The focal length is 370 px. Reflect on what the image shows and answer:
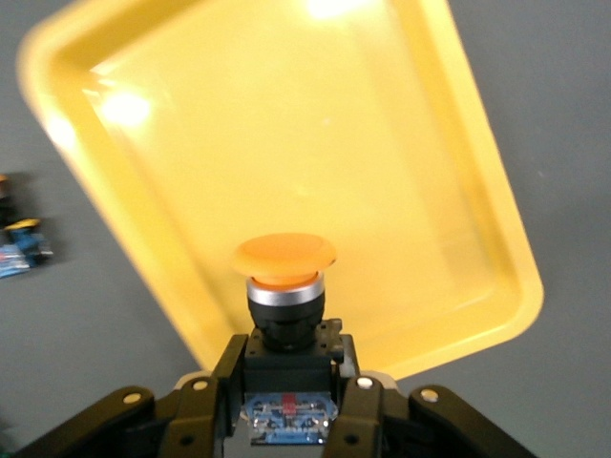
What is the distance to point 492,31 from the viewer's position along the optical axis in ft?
0.805

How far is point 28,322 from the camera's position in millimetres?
336

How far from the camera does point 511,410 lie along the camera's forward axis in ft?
1.091

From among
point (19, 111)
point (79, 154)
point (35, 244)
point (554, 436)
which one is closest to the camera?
point (79, 154)

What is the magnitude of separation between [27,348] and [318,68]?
1.194 ft

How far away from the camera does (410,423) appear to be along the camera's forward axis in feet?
0.340

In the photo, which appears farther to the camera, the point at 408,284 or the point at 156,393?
the point at 156,393

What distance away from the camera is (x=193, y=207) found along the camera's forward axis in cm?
28.9

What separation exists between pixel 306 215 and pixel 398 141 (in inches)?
3.41

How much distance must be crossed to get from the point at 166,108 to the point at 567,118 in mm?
287

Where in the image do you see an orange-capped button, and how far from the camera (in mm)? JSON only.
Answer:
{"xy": [284, 283], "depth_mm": 138}

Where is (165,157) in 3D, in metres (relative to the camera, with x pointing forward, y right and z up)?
(0.279, -0.108, 0.055)

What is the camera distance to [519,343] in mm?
312

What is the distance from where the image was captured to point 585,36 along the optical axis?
24.3 centimetres

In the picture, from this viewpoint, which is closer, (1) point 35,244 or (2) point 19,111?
(2) point 19,111

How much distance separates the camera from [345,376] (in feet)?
0.410

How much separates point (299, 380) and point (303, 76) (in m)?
0.203

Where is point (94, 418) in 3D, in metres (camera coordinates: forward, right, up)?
(0.099, -0.058, -0.051)
